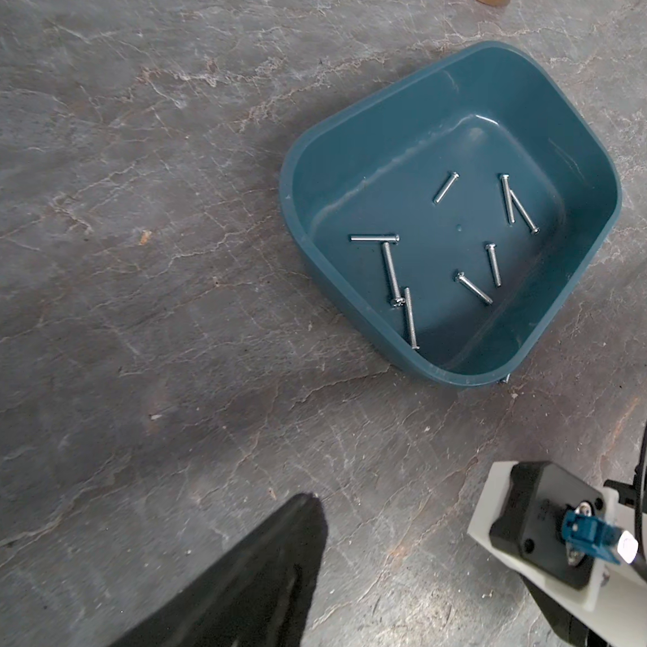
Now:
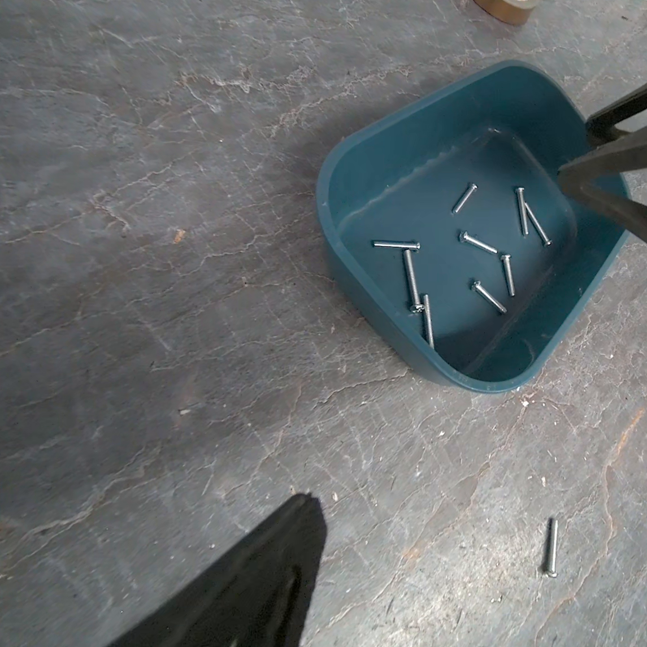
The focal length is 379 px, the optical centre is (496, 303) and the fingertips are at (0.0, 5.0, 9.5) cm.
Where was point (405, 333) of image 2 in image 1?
[380, 330]
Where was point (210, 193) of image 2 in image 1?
[177, 192]
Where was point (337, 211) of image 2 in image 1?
[308, 205]
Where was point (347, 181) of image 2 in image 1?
[315, 174]
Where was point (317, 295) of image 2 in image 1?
[292, 293]
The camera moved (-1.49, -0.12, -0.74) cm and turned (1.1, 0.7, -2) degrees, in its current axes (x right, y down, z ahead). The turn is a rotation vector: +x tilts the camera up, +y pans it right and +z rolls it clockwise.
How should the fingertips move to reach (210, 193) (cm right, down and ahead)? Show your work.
In image 1: (177, 192)
Lens distortion: small
Corrected for the turn = (177, 192) rotated by (-1.1, -0.7, 2) degrees = (175, 188)
Parallax in x = 175 - 210 = -35 px
Pixels from centre = 175 - 496 = -321 px
Depth = (focal length * move right - pixels from centre * move ahead) / parallax = (379 * (-1.49) - (-321) * (-0.74)) / (-35) = (-564.71 - 237.54) / (-35) = -802.25 / (-35) = 22.9 cm
Right of the camera ≈ -17.4 cm
Down from the camera ≈ -6.2 cm
From the fingertips = (right, down, depth) - fingertips = (-17.4, -6.2, 22.9) - (0.0, 5.0, 9.5) = (-17.4, -11.2, 13.4) cm
Between the fingers? no
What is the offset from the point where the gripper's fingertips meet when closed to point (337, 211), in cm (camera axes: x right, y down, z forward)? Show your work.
In image 1: (308, 205)
Lens distortion: small
Corrected for the turn = (308, 205) rotated by (-1.1, -0.7, 2) degrees = (307, 206)
Parallax in x = 307 - 337 = -30 px
Pixels from centre = 307 - 496 = -189 px
Depth = (focal length * move right - pixels from centre * move ahead) / parallax = (379 * (-1.49) - (-189) * (-0.74)) / (-30) = (-564.71 - 139.86) / (-30) = -704.57 / (-30) = 23.5 cm
Right of the camera ≈ -9.9 cm
Down from the camera ≈ -5.4 cm
From the fingertips = (right, down, depth) - fingertips = (-9.9, -5.4, 23.5) - (0.0, 5.0, 9.5) = (-9.9, -10.4, 14.0) cm
Between the fingers? no
